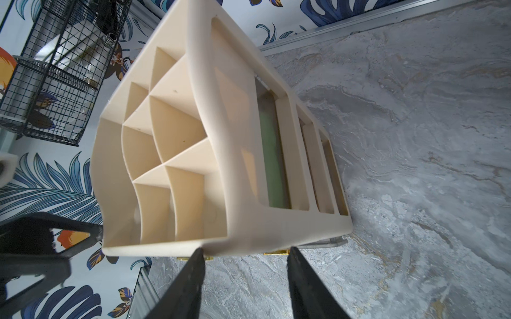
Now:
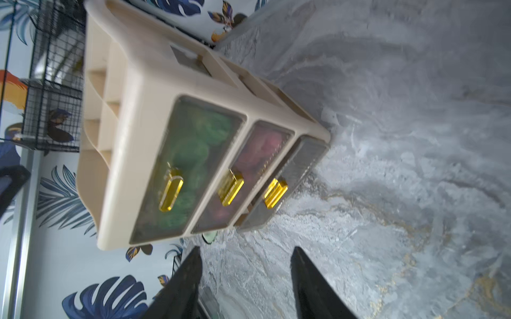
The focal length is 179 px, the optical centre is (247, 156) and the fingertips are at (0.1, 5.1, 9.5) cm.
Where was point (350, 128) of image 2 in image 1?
[342, 167]
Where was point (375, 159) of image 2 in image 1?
[361, 196]
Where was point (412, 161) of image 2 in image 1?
[390, 203]
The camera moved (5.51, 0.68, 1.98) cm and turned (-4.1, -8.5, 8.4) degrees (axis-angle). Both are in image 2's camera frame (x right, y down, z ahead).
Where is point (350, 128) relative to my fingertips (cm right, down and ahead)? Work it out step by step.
Same point in image 1: (342, 167)
Lens distortion: small
Without the rotation = (342, 167) rotated by (4.1, 8.5, -8.4) degrees = (379, 137)
Disparity in x = 379 - 350 = 29 px
Pixels from centre = 379 - 247 = 132 px
Depth = (focal length * move right - pixels from centre * move ahead) / disparity = (179 * 5.51 - 132 * 1.98) / 29 = (986.29 - 261.36) / 29 = 724.93 / 29 = 25.0 cm
Right of the camera ~ 14.5 cm
Down from the camera ~ -3.6 cm
From the fingertips = (right, down, depth) - fingertips = (14.5, -3.6, 25.0) - (0.1, 5.1, 9.5) = (14.4, -8.7, 15.5) cm
Would the fingertips close on that exact spot? no
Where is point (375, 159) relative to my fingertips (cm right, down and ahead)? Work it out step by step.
Same point in image 1: (361, 196)
Lens distortion: small
Without the rotation = (361, 196) rotated by (4.1, 8.5, -8.4) degrees = (405, 166)
Disparity in x = 405 - 375 = 30 px
Pixels from centre = 405 - 247 = 158 px
Depth = (focal length * move right - pixels from centre * move ahead) / disparity = (179 * 5.51 - 158 * 1.98) / 30 = (986.29 - 312.84) / 30 = 673.45 / 30 = 22.4 cm
Right of the camera = (x - centre x) * depth / focal length = (375 - 247) * 22.4 / 179 = 16.0 cm
Down from the camera = (y - centre y) * depth / focal length = (159 - 156) * 22.4 / 179 = 0.4 cm
From the fingertips = (right, down, depth) - fingertips = (16.0, 0.4, 22.4) - (0.1, 5.1, 9.5) = (15.9, -4.7, 12.9) cm
Would the fingertips close on that exact spot? no
